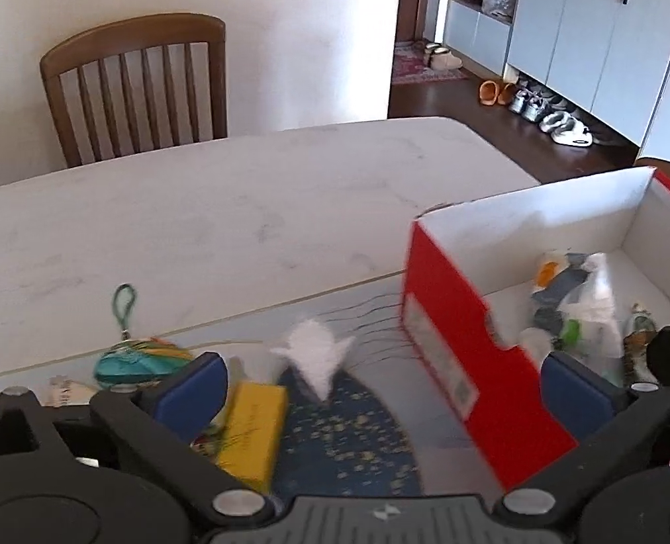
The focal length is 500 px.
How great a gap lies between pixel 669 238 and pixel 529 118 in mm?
2199

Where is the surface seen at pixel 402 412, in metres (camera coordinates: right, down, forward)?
(0.049, 0.104, 0.355)

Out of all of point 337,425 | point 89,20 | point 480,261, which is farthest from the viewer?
point 89,20

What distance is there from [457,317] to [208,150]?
420 mm

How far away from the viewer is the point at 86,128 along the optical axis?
1.093 m

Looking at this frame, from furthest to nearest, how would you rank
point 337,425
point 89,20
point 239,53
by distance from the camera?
point 239,53 > point 89,20 > point 337,425

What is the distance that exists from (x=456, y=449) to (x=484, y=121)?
2341 millimetres

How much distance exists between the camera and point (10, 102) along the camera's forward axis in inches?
40.05

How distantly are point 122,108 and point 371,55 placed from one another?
28.70 inches

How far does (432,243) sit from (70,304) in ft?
1.083

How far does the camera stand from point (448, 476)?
1.038 ft

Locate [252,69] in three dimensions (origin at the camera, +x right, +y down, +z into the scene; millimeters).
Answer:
(-232, -541, 1253)

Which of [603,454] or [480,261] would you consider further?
[480,261]

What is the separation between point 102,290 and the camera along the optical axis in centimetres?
43.1

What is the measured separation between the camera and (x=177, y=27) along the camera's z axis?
39.94 inches

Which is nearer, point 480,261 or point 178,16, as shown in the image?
point 480,261

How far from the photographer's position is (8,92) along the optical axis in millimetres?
999

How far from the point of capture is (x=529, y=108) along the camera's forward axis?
2.364 metres

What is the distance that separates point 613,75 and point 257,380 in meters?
2.225

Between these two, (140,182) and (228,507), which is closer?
(228,507)

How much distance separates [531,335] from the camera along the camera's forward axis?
1.231 feet

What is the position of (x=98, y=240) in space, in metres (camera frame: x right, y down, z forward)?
(-0.250, -0.029, 0.480)

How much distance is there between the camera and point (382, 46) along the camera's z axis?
1.355 meters
